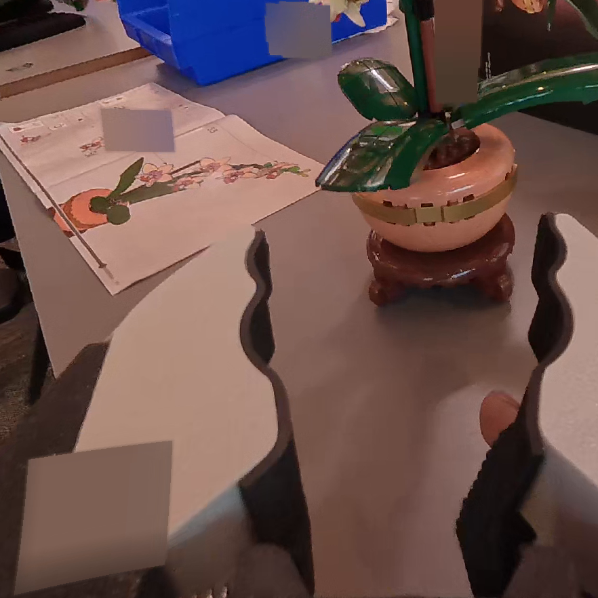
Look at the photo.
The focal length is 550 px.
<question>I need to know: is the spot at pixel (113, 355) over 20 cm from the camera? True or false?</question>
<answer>False.</answer>
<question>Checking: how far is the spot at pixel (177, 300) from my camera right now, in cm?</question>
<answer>It's roughly 10.4 cm from the lens.</answer>
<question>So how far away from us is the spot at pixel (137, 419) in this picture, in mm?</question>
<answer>I'd say 83 mm.</answer>
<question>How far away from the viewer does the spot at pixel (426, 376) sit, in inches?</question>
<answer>Around 9.4 in.</answer>
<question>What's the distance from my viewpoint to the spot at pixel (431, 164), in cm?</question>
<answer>24.1 cm.</answer>
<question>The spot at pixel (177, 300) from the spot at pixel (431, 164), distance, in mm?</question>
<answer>Just about 172 mm.</answer>
